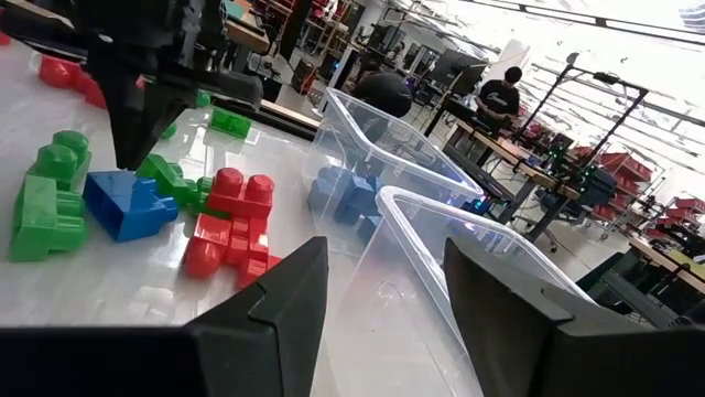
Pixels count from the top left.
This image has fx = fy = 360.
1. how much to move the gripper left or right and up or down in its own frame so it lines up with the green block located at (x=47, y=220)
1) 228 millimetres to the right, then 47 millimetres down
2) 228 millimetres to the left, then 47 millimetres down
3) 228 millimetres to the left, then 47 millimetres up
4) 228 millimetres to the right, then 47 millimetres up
2) 228 millimetres to the left, then 47 millimetres down
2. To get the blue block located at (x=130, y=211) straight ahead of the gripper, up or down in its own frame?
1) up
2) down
2) down
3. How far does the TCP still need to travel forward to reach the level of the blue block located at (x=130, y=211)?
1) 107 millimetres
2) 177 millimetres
2) 177 millimetres
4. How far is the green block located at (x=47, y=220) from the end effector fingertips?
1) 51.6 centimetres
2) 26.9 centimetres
2) 26.9 centimetres
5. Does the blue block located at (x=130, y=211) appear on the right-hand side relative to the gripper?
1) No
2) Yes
1) No
